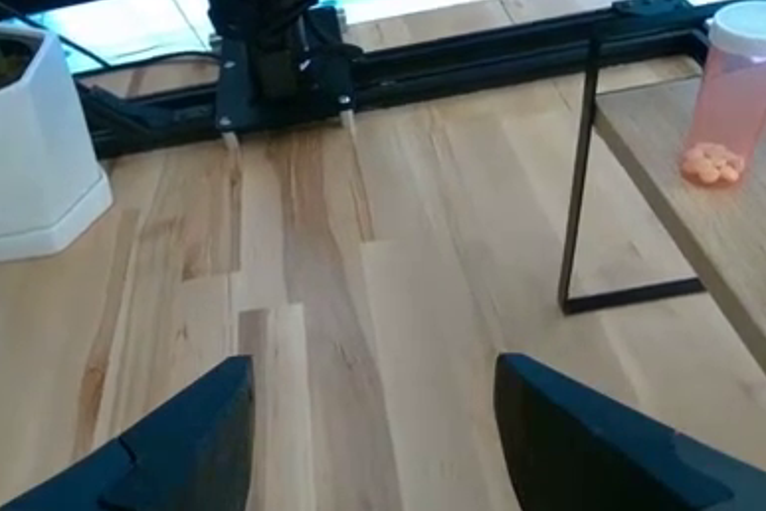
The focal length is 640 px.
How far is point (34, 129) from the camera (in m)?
0.45
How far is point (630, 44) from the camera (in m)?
0.57
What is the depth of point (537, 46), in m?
0.60
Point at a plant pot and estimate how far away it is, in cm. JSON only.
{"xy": [0, 153], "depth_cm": 44.3}
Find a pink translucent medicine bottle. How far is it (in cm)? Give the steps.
Location: (757, 28)
Edges: (718, 186), (764, 3)
Span in pixels = √((764 - 718)² + (186 - 3)²) = 189 px
Real span ≈ 6.5 cm
Distance = focal length · real span / span in pixels = 640 · 6.5 / 189 = 22.0 cm
